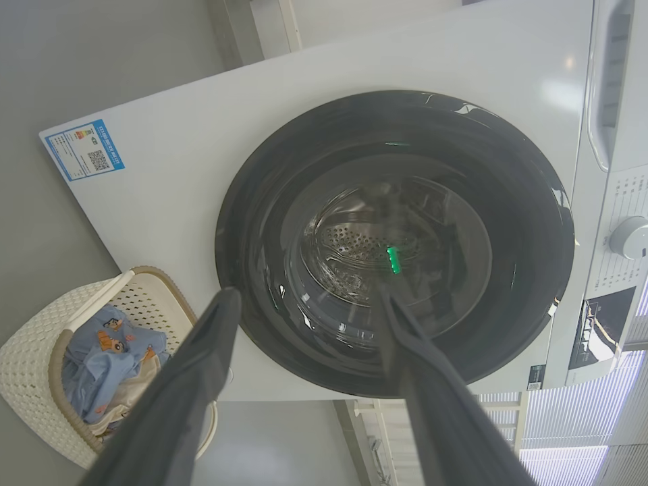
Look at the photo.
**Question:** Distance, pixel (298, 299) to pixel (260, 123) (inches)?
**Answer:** about 10.4in

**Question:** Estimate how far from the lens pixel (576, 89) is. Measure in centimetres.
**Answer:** about 32.5cm

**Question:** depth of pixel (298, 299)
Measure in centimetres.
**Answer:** about 51.5cm

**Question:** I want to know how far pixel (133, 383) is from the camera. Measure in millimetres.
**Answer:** about 465mm

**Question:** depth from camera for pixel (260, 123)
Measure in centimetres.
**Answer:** about 37.6cm

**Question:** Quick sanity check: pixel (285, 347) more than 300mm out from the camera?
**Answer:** yes

